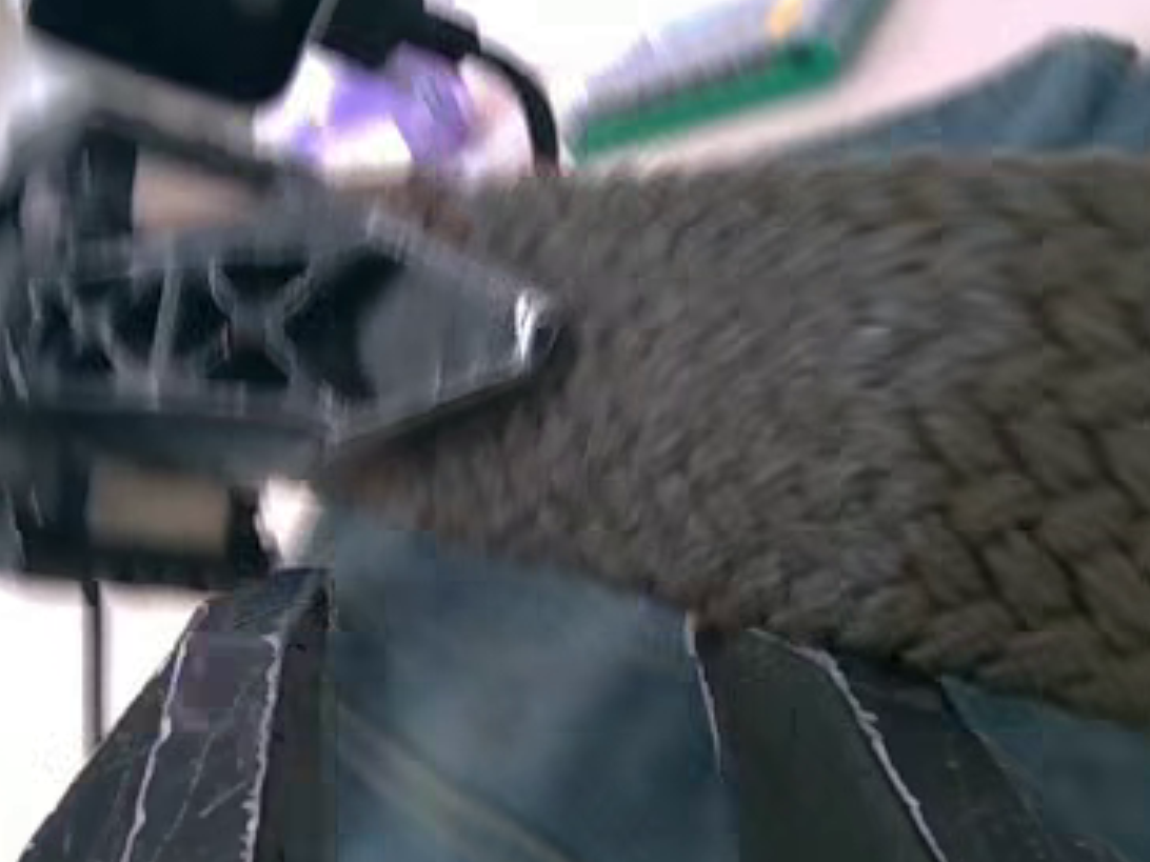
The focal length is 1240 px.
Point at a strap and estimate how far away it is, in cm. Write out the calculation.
Location: (1006, 418)
Endpoints: (878, 654), (932, 158)
Size in the image = √((932 - 878)² + (654 - 158)²) = 499 px
Real size ≈ 3.3 cm
Depth = focal length × real size / size in the image = 1240 × 3.3 / 499 = 8.2 cm
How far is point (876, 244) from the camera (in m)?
0.083
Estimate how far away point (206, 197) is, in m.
0.156
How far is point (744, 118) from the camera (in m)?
0.549
